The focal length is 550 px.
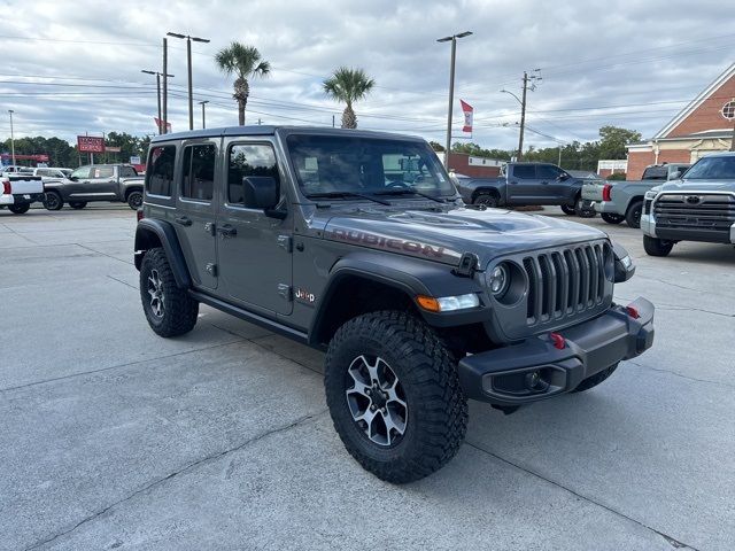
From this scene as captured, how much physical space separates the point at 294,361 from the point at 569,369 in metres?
2.56

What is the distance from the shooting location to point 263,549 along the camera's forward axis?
2.31 m

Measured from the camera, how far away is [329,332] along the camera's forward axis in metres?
3.31

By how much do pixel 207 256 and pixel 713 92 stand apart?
4703 cm

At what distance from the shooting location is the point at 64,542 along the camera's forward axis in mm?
2328

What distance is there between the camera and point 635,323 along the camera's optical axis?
3.13m

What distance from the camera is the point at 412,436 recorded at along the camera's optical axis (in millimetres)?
2604

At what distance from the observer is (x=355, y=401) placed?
118 inches

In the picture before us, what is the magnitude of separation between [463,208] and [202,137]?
214cm

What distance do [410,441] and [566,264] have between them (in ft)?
4.20

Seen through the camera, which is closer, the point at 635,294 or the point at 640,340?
the point at 640,340

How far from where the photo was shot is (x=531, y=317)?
9.07ft

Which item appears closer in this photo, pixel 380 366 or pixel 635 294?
pixel 380 366

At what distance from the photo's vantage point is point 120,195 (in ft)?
67.8

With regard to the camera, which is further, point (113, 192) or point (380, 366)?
point (113, 192)

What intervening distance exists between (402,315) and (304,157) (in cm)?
141

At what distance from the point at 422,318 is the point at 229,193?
1.99 meters

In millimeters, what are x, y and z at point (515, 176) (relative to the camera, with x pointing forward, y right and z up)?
(18438, 4973, 3348)

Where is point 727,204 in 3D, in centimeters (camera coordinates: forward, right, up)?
(839, 552, 108)

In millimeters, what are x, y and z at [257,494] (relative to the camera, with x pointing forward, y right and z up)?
(2697, -541, -1079)

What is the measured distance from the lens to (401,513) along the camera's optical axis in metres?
2.56

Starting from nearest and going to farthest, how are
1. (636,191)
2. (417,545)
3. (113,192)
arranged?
1. (417,545)
2. (636,191)
3. (113,192)

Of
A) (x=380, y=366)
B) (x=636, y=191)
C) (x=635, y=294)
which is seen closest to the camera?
(x=380, y=366)
